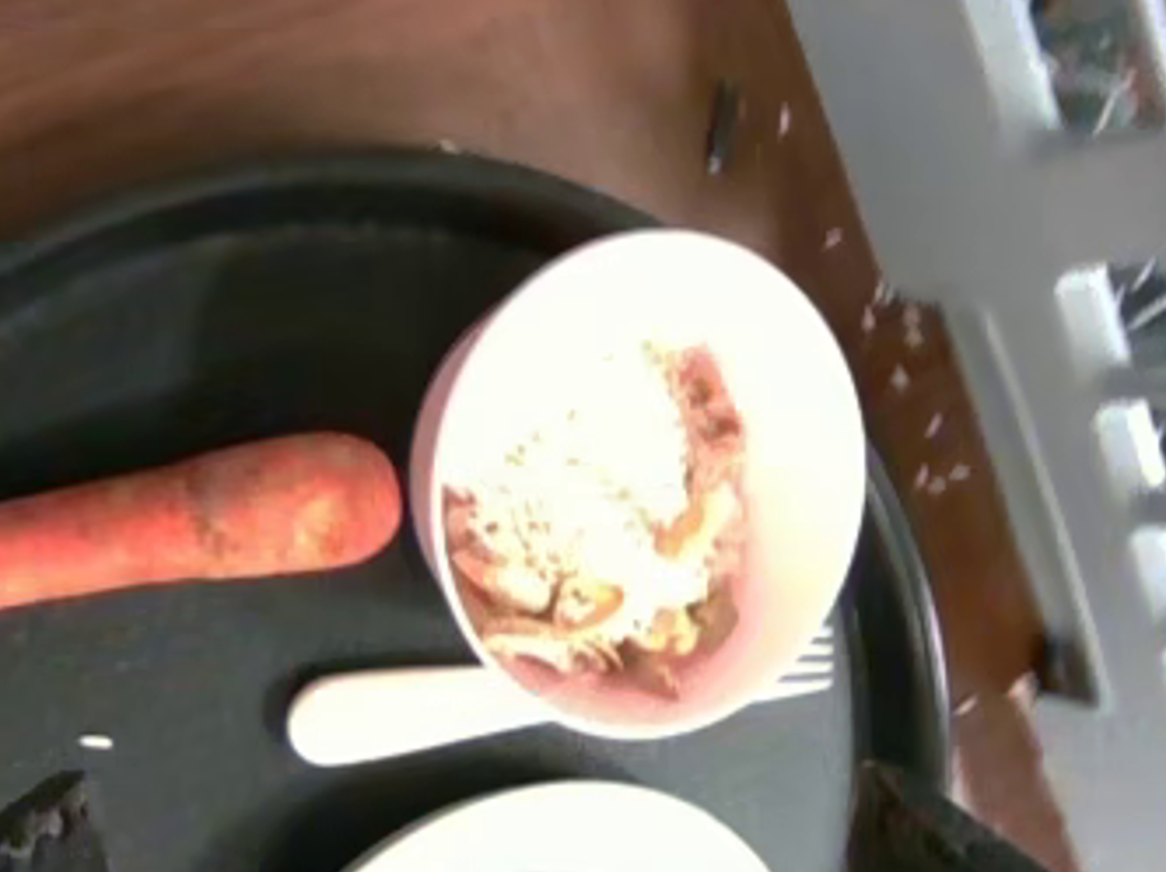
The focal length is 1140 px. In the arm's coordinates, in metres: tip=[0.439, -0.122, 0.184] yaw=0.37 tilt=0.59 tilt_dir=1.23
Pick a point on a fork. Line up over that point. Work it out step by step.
Fork: pixel (369, 716)
Going straight down, the gripper lands at: (176, 560)
Error right in the picture: about 0.051 m
Error up in the picture: about -0.045 m
Picture right, in the arm's axes = (cos(yaw), sin(yaw)) = (cos(0.37), sin(0.37)) = (0.932, 0.362)
Picture up, in the arm's axes = (-sin(yaw), cos(yaw)) = (-0.362, 0.932)
Move = error right * picture right + error up * picture up = 0.051 * (0.932, 0.362) + (-0.045) * (-0.362, 0.932) = (0.064, -0.023) m
New position = tip + move = (0.439, -0.122) + (0.064, -0.023) = (0.503, -0.145) m
Length of the move = sqrt(0.064^2 + (-0.023)^2) = 0.068 m
Already lined up (within 0.02 m)? 0.068 >= 0.02, so no
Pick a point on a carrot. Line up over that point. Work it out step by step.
Carrot: pixel (278, 509)
Going straight down, the gripper lands at: (176, 560)
Error right in the picture: about 0.021 m
Error up in the picture: about 0.011 m
Picture right, in the arm's axes = (cos(yaw), sin(yaw)) = (cos(0.37), sin(0.37)) = (0.932, 0.362)
Picture up, in the arm's axes = (-sin(yaw), cos(yaw)) = (-0.362, 0.932)
Move = error right * picture right + error up * picture up = 0.021 * (0.932, 0.362) + 0.011 * (-0.362, 0.932) = (0.016, 0.018) m
New position = tip + move = (0.439, -0.122) + (0.016, 0.018) = (0.455, -0.104) m
Length of the move = sqrt(0.016^2 + 0.018^2) = 0.024 m
Already lined up (within 0.02 m)? 0.024 >= 0.02, so no
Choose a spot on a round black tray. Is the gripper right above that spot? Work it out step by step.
Round black tray: pixel (246, 302)
Going straight down, the gripper lands at: (176, 560)
Error right in the picture: about 0.020 m
Error up in the picture: about 0.059 m
Picture right, in the arm's axes = (cos(yaw), sin(yaw)) = (cos(0.37), sin(0.37)) = (0.932, 0.362)
Picture up, in the arm's axes = (-sin(yaw), cos(yaw)) = (-0.362, 0.932)
Move = error right * picture right + error up * picture up = 0.020 * (0.932, 0.362) + 0.059 * (-0.362, 0.932) = (-0.003, 0.062) m
New position = tip + move = (0.439, -0.122) + (-0.003, 0.062) = (0.436, -0.060) m
Length of the move = sqrt((-0.003)^2 + 0.062^2) = 0.062 m
Lined up (within 0.02 m)? 0.062 >= 0.02, so no
